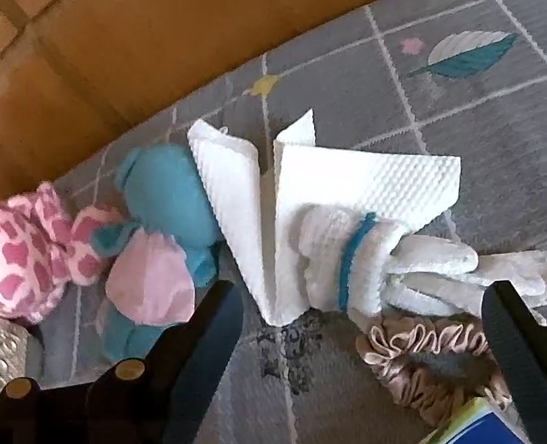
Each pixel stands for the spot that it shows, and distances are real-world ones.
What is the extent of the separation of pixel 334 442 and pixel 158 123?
343 millimetres

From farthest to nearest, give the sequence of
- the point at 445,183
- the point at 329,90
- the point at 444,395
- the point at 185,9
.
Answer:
the point at 185,9
the point at 329,90
the point at 445,183
the point at 444,395

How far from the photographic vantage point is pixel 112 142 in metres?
0.455

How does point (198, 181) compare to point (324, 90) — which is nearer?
point (198, 181)

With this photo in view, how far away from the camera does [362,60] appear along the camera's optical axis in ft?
1.018

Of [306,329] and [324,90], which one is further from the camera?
[324,90]

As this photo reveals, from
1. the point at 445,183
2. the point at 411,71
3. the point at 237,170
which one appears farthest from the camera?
the point at 411,71

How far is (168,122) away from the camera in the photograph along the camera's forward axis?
405 millimetres

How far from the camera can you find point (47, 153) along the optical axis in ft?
1.634

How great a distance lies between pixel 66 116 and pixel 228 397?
39.2 centimetres

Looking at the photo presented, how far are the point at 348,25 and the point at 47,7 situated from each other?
0.313 meters

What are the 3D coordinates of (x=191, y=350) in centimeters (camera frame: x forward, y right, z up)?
(9.1, -1.9, -2.9)

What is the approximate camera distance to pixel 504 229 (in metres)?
0.192

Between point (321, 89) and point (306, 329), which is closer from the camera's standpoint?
point (306, 329)

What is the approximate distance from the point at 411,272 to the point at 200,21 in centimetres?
33.6

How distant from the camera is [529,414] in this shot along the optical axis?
71 millimetres

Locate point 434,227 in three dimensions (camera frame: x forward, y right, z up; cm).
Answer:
(21.4, 8.6, -0.4)

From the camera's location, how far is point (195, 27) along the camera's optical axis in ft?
1.274

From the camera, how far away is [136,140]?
1.393 ft

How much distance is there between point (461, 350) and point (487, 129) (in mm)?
139

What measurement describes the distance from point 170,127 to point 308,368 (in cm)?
27.5

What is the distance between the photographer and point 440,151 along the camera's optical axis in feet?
0.772

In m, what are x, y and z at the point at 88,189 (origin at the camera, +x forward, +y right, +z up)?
(0.427, -0.206, 0.029)
